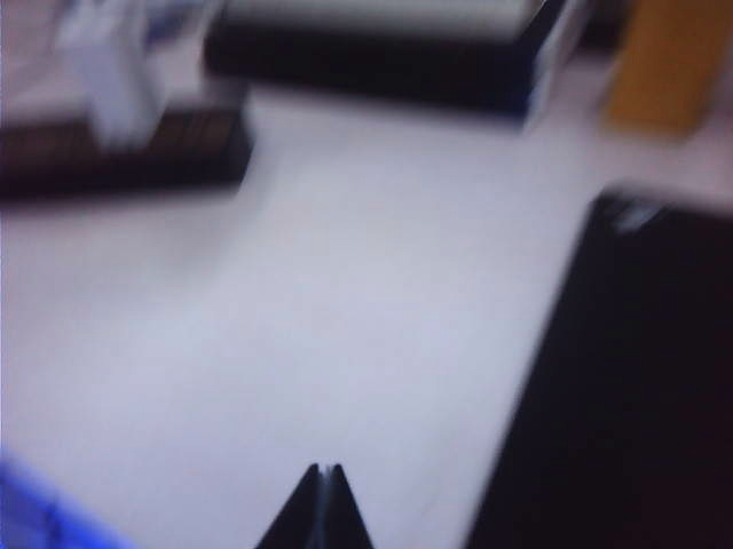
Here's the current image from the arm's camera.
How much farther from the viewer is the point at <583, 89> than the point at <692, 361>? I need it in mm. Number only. 182
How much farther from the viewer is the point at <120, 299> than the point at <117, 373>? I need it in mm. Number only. 41
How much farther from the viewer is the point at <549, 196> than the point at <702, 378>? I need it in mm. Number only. 104
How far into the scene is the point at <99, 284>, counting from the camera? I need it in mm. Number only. 309
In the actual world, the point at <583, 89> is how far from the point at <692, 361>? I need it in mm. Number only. 254
